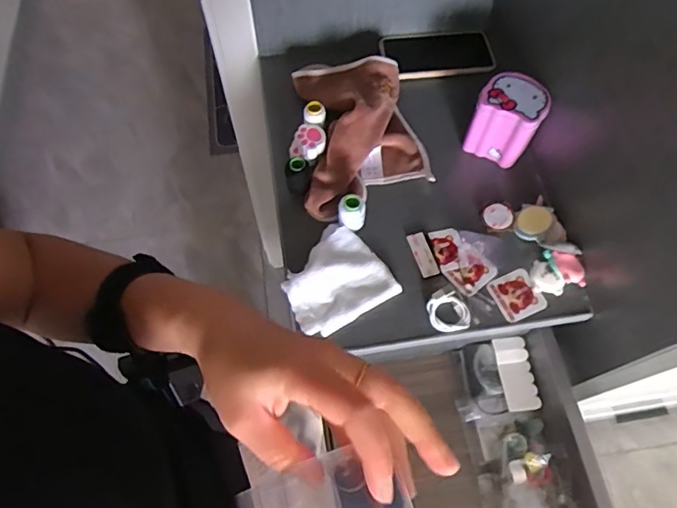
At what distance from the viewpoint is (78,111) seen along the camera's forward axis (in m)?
1.299

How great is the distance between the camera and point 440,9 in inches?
27.43

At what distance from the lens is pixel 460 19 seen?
28.10 inches

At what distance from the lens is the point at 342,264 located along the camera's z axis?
1.878 feet

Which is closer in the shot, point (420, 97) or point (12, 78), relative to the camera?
point (420, 97)

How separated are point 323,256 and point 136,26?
1.137 m

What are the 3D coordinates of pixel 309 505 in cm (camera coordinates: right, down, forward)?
(-2.6, 22.5, 44.6)

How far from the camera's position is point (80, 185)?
1274 mm

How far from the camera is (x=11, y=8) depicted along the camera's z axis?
1.327m

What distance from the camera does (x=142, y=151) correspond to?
1.345 metres

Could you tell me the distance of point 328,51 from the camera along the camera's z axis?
28.40 inches

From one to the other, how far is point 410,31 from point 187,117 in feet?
2.872

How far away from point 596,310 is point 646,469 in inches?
32.32

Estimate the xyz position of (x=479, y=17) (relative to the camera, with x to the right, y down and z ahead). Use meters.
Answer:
(0.202, -0.338, 0.711)

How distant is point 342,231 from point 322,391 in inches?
14.53

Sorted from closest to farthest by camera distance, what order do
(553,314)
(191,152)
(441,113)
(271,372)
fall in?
(271,372) → (553,314) → (441,113) → (191,152)

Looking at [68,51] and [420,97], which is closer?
[420,97]

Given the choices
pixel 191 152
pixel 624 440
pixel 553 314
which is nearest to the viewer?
pixel 553 314

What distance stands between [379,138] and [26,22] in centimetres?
113.4

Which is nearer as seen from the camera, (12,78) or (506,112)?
(506,112)

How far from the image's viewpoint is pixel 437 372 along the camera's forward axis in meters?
0.675

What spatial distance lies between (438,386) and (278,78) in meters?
0.489

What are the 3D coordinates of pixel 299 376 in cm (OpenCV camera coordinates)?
(-1.9, 6.0, 24.2)
